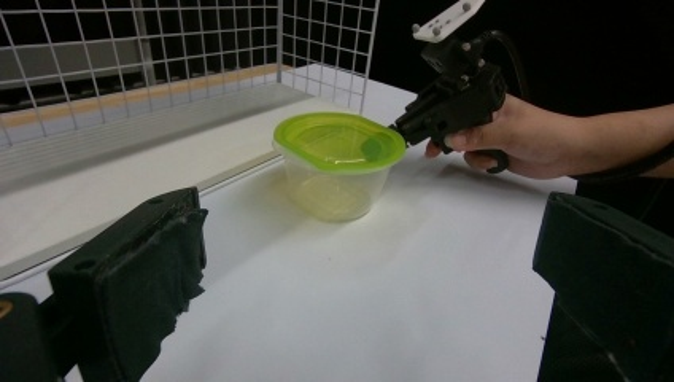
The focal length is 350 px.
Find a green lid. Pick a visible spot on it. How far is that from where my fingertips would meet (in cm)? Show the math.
Where the fingertips would meet: pixel (368, 210), depth ≈ 11.2 cm
Green lid: pixel (340, 142), depth ≈ 32.4 cm
Forward = object depth - fingertip depth = 32.4 - 11.2 = 21.2 cm
Right of the fingertips ≈ -0.5 cm
Down from the fingertips ≈ -5.2 cm
Total distance = sqrt(forward^2 + right^2 + down^2) = sqrt(21.2^2 + (-0.5)^2 + (-5.2)^2) = 21.8 cm
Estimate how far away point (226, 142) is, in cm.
35.3
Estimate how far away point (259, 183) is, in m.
0.33
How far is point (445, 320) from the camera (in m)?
0.22
